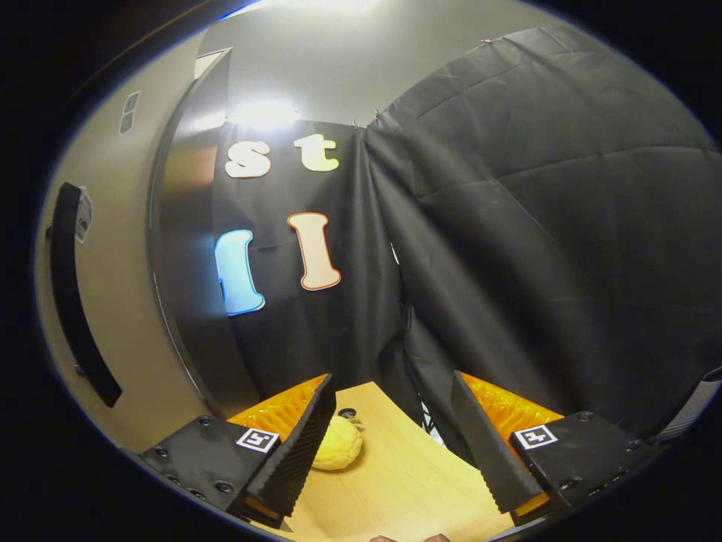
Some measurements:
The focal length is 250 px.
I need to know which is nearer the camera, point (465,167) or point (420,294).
point (465,167)
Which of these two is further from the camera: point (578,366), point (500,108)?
point (500,108)
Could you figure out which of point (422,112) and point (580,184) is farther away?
point (422,112)
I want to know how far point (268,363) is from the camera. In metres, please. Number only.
0.707
